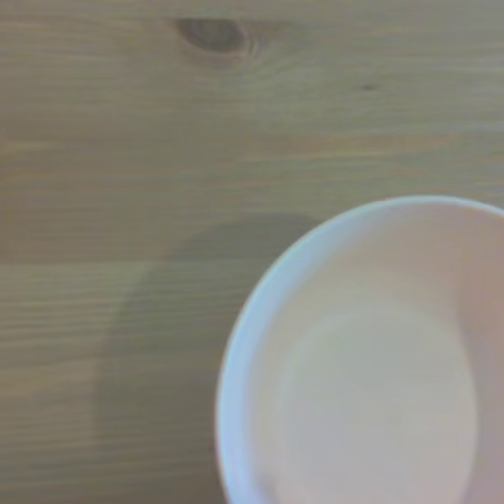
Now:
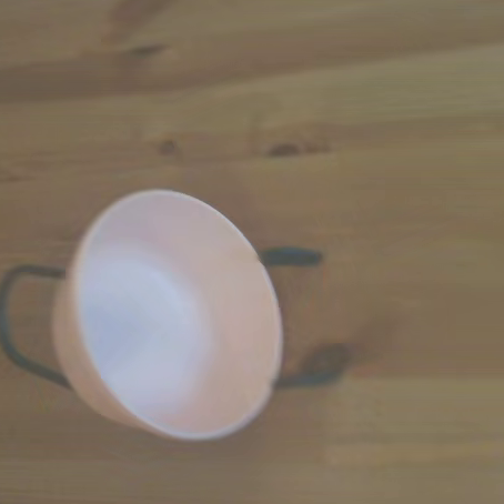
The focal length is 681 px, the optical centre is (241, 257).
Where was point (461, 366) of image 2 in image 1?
[119, 277]
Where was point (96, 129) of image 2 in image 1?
out of view
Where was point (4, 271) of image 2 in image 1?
out of view
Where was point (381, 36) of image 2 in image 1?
out of view
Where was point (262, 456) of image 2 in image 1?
out of view
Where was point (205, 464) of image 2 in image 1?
out of view
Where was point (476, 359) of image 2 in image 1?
[141, 265]
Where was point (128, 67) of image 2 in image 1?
out of view
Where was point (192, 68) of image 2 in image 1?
out of view
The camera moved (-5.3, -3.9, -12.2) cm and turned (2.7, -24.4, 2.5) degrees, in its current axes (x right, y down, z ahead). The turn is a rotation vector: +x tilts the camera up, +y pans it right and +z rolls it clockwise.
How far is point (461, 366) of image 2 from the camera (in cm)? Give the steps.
In image 1: (119, 277)
Lens distortion: small
Corrected for the turn = (119, 277) rotated by (-2.7, 24.4, -2.5) degrees = (416, 309)
Disparity in y = 309 - 366 = -57 px
Pixels from centre = 309 - 257 = 52 px
Depth = (focal length × move down - pixels from centre × move ahead) / disparity = (681 × (-3.9) - 52 × (-12.2)) / (-57) = (-2655.9 - (-634.4)) / (-57) = -2021.5 / (-57) = 35.5 cm
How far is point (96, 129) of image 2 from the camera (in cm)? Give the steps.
In image 1: out of view, so can't triangulate
Depth ≈ 45.2 cm
